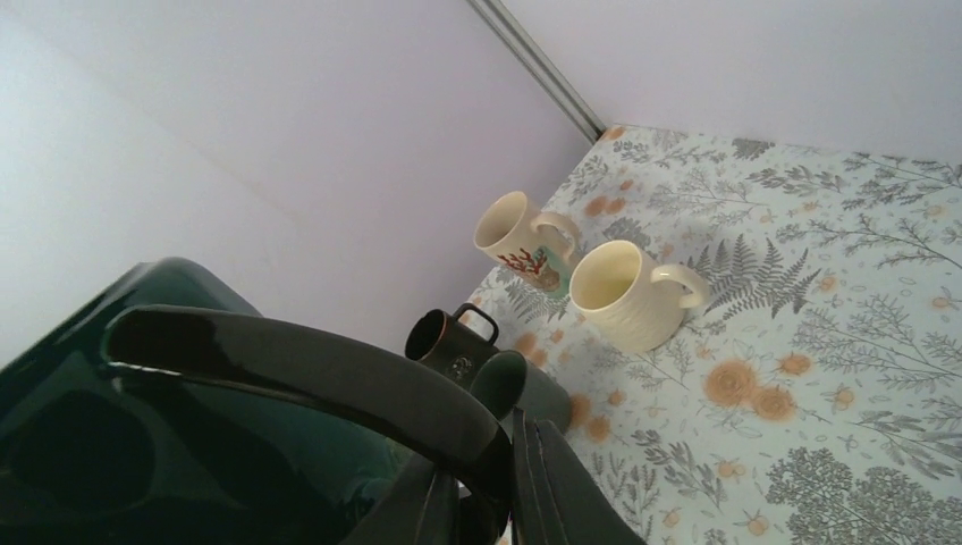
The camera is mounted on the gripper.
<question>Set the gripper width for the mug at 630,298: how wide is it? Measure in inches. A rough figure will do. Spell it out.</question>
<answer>Five inches.</answer>
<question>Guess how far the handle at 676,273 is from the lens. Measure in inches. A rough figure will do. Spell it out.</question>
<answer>Eighteen inches.</answer>
